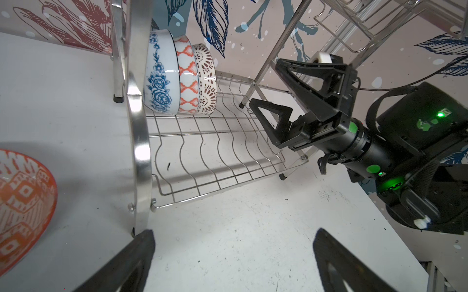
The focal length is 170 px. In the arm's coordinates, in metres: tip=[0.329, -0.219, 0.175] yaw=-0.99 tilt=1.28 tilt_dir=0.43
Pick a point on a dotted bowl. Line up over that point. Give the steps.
Dotted bowl: at (206, 78)
Where the gripper would land: (169, 279)
Gap right in the picture: about -0.027 m (as if seen from straight overhead; perspective puts the point's pixel right of the landing spot)
Gap up in the picture: about 0.210 m
Picture right, in the arm's axes = (cos(yaw), sin(yaw)) = (cos(-0.99), sin(-0.99)) = (0.549, -0.836)
Picture up, in the arm's axes = (-sin(yaw), cos(yaw)) = (0.836, 0.549)
Move = gap right * picture right + gap up * picture up = -0.027 * (0.549, -0.836) + 0.210 * (0.836, 0.549) = (0.161, 0.138) m
Target = tip + move = (0.329, -0.219) + (0.161, 0.138) = (0.490, -0.081) m
Length of the move = sqrt(0.161^2 + 0.138^2) = 0.212 m
Lined up before the move (within 0.02 m)? 0.212 >= 0.02, so no
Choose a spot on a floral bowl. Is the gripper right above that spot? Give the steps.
Floral bowl: at (158, 75)
Where the gripper would land: (169, 279)
Gap right in the picture: about -0.086 m
Gap up in the picture: about 0.176 m
Picture right, in the arm's axes = (cos(yaw), sin(yaw)) = (cos(-0.99), sin(-0.99)) = (0.549, -0.836)
Picture up, in the arm's axes = (-sin(yaw), cos(yaw)) = (0.836, 0.549)
Move = gap right * picture right + gap up * picture up = -0.086 * (0.549, -0.836) + 0.176 * (0.836, 0.549) = (0.100, 0.169) m
Target = tip + move = (0.329, -0.219) + (0.100, 0.169) = (0.429, -0.050) m
Length of the move = sqrt(0.100^2 + 0.169^2) = 0.196 m
Lined up (within 0.02 m)? 0.196 >= 0.02, so no
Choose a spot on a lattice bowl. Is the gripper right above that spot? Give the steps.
Lattice bowl: at (187, 75)
Where the gripper would land: (169, 279)
Gap right in the picture: about -0.054 m (as if seen from straight overhead; perspective puts the point's pixel right of the landing spot)
Gap up in the picture: about 0.195 m
Picture right, in the arm's axes = (cos(yaw), sin(yaw)) = (cos(-0.99), sin(-0.99)) = (0.549, -0.836)
Picture up, in the arm's axes = (-sin(yaw), cos(yaw)) = (0.836, 0.549)
Move = gap right * picture right + gap up * picture up = -0.054 * (0.549, -0.836) + 0.195 * (0.836, 0.549) = (0.133, 0.152) m
Target = tip + move = (0.329, -0.219) + (0.133, 0.152) = (0.462, -0.067) m
Length of the move = sqrt(0.133^2 + 0.152^2) = 0.202 m
Lined up (within 0.02 m)? 0.202 >= 0.02, so no
